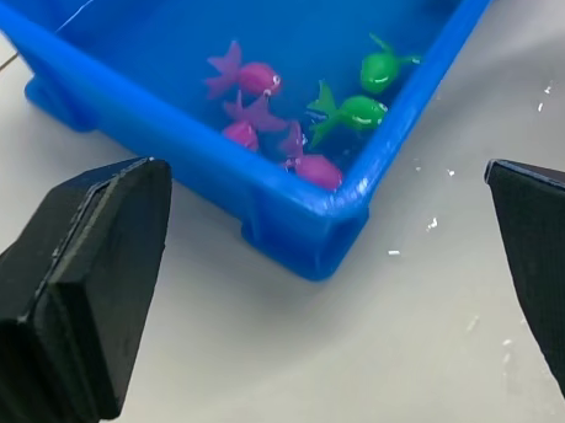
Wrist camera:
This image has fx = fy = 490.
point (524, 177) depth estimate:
85 mm
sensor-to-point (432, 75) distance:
180 mm
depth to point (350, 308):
223 mm
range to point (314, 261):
211 mm
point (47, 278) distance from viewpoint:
58 mm
